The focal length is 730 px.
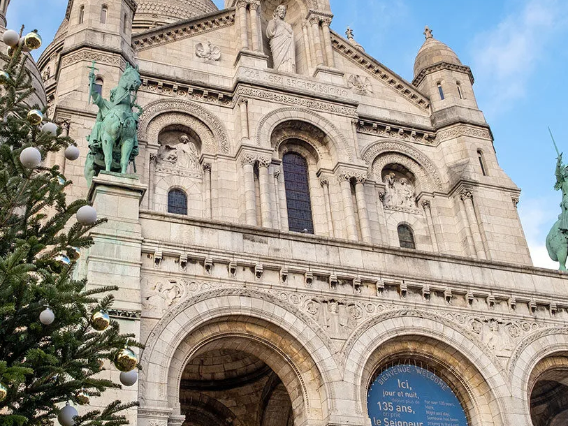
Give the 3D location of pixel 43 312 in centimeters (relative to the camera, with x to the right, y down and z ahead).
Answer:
(-253, 105, 747)

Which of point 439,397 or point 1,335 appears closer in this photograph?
point 1,335

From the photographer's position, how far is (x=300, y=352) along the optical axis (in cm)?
1424

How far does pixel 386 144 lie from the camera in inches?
979

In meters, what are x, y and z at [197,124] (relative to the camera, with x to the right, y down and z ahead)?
(-2.69, -2.75, 22.40)

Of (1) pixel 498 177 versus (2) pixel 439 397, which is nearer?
(2) pixel 439 397

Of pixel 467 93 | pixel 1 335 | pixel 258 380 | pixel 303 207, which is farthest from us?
pixel 467 93

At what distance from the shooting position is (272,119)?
2278 centimetres

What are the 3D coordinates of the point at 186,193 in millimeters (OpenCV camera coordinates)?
(-2879, -571, 21401)

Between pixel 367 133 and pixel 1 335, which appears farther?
pixel 367 133

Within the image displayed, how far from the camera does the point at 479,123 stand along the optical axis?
84.7 ft

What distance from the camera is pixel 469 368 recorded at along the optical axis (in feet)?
51.1

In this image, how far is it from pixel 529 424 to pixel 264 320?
226 inches

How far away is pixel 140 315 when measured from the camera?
13.0m

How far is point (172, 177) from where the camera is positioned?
70.3 ft

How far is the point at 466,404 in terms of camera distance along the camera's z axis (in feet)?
50.8

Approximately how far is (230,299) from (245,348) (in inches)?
43.9

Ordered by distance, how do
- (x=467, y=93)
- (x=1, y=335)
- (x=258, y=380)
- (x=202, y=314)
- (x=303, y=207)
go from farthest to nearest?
(x=467, y=93) → (x=303, y=207) → (x=258, y=380) → (x=202, y=314) → (x=1, y=335)

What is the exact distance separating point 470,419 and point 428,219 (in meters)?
9.57

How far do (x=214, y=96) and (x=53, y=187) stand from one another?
14.5 metres

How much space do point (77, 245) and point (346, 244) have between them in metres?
7.90

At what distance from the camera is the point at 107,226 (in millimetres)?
13694

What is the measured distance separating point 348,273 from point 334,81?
11.1 metres
